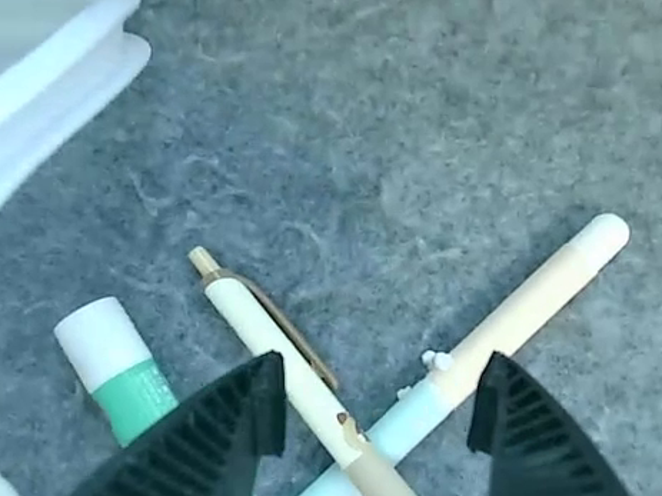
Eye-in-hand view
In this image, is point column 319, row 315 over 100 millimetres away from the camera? Yes.
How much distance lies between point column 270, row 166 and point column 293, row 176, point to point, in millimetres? 8 millimetres.
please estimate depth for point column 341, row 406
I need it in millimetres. 179 millimetres.
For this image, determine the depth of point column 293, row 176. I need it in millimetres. 205 millimetres.
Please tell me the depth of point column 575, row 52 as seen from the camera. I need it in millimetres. 204 millimetres.
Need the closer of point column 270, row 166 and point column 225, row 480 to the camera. Point column 225, row 480.
